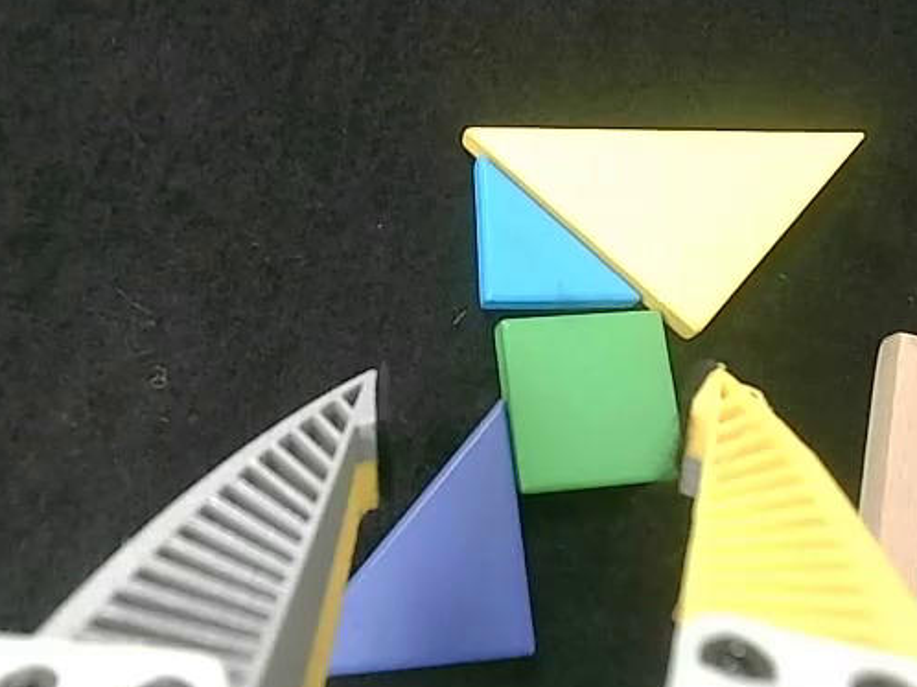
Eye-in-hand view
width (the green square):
35mm
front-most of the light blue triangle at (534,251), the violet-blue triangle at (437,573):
the violet-blue triangle
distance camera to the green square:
172mm
